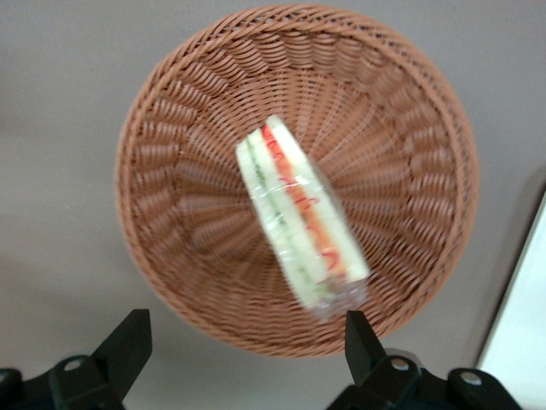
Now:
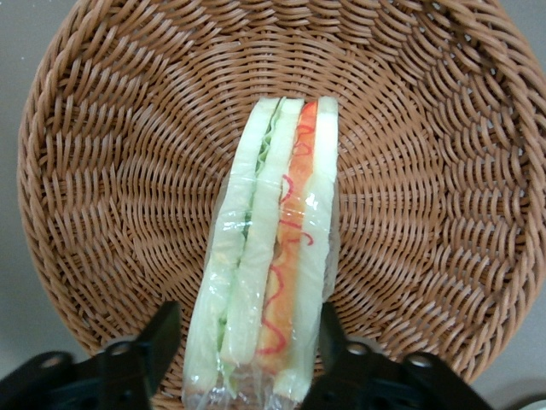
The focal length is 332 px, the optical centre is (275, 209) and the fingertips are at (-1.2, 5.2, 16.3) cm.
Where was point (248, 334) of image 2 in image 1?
[318, 265]
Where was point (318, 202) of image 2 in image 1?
[305, 177]
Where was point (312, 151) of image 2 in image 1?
[283, 154]
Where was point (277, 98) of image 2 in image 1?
[245, 138]
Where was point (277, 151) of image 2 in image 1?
[267, 168]
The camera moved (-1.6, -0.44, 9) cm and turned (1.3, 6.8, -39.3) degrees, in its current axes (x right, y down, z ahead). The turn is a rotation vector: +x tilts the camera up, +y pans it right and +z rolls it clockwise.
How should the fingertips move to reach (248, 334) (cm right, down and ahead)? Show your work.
In image 1: (318, 265)
Lens distortion: small
Without the rotation = (318, 265) rotated by (-1.3, -6.8, 39.3) degrees = (234, 274)
Parallax in y = 274 - 334 = -60 px
Pixels from centre = 274 - 209 = 65 px
Depth = (focal length * move down - pixels from centre * move ahead) / parallax = (332 * (-0.44) - 65 * 9) / (-60) = (-146.08 - 585) / (-60) = -731.08 / (-60) = 12.2 cm
Right of the camera = (x - centre x) * depth / focal length = (248 - 275) * 12.2 / 332 = -1.0 cm
Down from the camera = (y - centre y) * depth / focal length = (334 - 209) * 12.2 / 332 = 4.6 cm
From the fingertips = (right, down, depth) - fingertips = (-1.0, 4.6, 12.2) - (-1.2, 5.2, 16.3) = (0.2, -0.6, -4.1) cm
Between the fingers? maybe
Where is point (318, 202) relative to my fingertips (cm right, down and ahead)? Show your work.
In image 1: (305, 177)
Lens distortion: small
Without the rotation = (305, 177) rotated by (-1.3, -6.8, 39.3) degrees = (279, 197)
Parallax in x = 279 - 318 = -39 px
Pixels from centre = 279 - 275 = 4 px
Depth = (focal length * move right - pixels from centre * move ahead) / parallax = (332 * (-1.6) - 4 * 9) / (-39) = (-531.2 - 36) / (-39) = -567.2 / (-39) = 14.5 cm
Right of the camera = (x - centre x) * depth / focal length = (318 - 275) * 14.5 / 332 = 1.9 cm
Down from the camera = (y - centre y) * depth / focal length = (202 - 209) * 14.5 / 332 = -0.3 cm
From the fingertips = (right, down, depth) - fingertips = (1.9, -0.3, 14.5) - (-1.2, 5.2, 16.3) = (3.1, -5.5, -1.8) cm
Between the fingers? no
